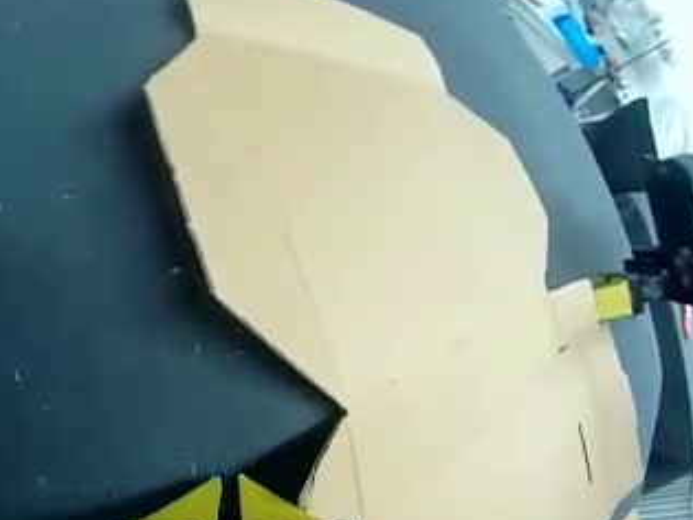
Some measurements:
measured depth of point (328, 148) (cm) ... 17.4
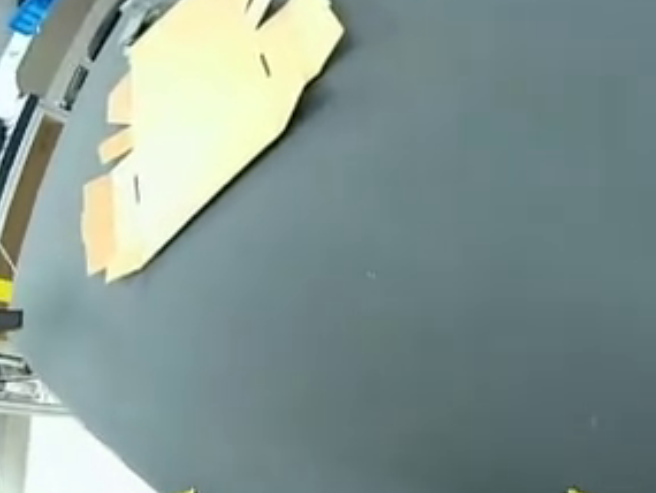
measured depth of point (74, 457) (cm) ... 188.3
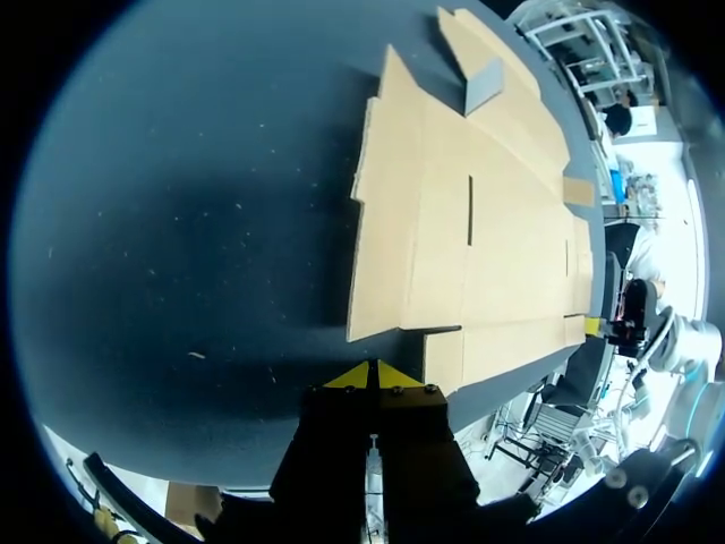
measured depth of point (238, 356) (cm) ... 7.9
